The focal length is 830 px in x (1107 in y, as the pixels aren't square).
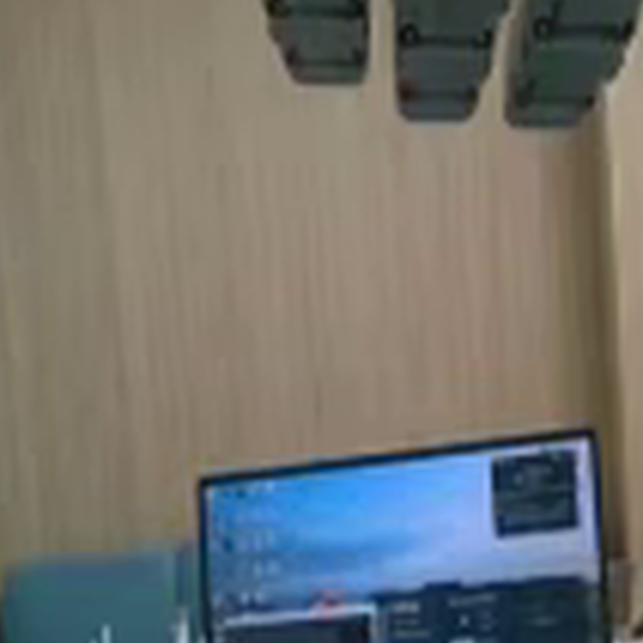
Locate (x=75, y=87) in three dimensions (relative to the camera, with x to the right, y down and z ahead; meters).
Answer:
(-0.797, -0.569, 2.925)

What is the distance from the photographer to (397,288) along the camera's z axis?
2.81 m

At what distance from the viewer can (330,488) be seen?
44.27 inches

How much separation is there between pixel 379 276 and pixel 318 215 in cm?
25.0

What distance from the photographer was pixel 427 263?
2810 mm

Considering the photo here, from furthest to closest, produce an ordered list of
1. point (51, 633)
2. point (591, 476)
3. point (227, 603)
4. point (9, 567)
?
point (9, 567)
point (51, 633)
point (227, 603)
point (591, 476)

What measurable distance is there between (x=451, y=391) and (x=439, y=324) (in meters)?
0.17

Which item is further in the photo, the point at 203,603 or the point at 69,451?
the point at 69,451

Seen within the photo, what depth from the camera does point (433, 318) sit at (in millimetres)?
2802

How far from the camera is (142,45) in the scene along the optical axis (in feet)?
9.48

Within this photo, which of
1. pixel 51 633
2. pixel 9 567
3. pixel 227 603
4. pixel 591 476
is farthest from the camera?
pixel 9 567

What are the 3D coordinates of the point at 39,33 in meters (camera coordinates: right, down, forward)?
(-0.923, -0.708, 2.971)

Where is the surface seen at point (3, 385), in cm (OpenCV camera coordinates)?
(-106.4, 17.1, 293.1)

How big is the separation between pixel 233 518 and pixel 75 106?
6.642ft

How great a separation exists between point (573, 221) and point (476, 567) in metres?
1.89

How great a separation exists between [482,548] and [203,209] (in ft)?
6.39

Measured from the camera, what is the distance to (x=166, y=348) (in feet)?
9.37

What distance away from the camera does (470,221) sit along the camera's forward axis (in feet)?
9.19

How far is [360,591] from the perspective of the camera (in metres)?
1.09

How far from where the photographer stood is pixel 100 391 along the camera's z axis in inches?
113.46

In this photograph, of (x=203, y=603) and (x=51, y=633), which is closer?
(x=203, y=603)

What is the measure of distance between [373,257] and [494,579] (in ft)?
5.98
